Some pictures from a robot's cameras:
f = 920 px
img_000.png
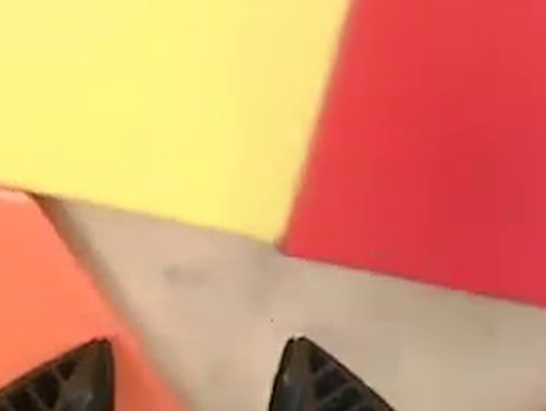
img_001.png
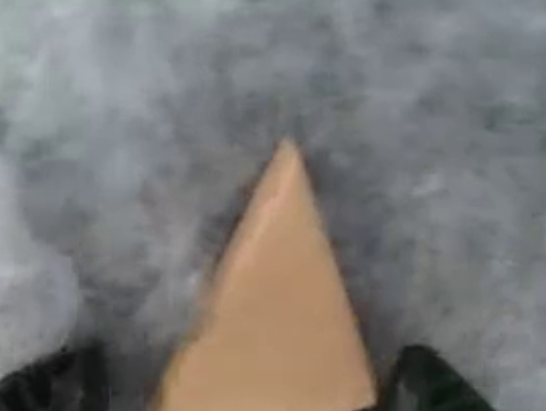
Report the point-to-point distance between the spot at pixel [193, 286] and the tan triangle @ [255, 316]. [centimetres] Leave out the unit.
0.9
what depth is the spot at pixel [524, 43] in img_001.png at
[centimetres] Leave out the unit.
11.1
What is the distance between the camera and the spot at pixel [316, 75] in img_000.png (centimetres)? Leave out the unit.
11.8
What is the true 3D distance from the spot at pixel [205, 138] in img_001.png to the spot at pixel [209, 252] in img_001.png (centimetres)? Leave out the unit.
1.5
